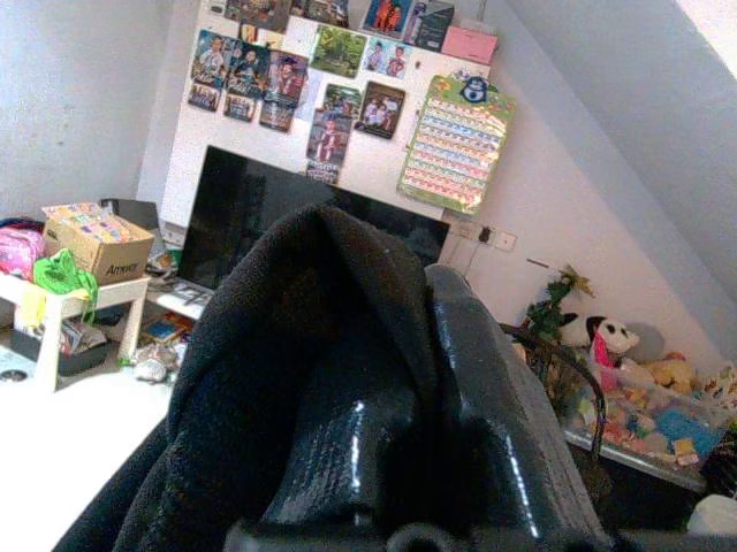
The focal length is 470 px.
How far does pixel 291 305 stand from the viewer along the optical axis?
0.07 m

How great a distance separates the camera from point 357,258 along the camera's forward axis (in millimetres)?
69

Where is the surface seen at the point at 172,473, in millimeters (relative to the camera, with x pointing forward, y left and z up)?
(63, 27, -27)

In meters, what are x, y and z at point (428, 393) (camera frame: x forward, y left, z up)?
(0.060, -0.008, -0.016)

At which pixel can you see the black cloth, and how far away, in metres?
(289, 346), 0.069 metres

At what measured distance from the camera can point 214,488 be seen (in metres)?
0.06

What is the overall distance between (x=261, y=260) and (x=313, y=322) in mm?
12

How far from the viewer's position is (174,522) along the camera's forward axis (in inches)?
2.43

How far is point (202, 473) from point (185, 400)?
0.034 ft

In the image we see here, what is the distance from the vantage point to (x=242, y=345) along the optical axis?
0.223 ft

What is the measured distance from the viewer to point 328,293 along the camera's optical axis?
72 millimetres

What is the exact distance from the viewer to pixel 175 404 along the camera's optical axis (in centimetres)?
6.8

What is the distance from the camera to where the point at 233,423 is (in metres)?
0.07

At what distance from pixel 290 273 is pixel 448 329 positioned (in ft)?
0.08
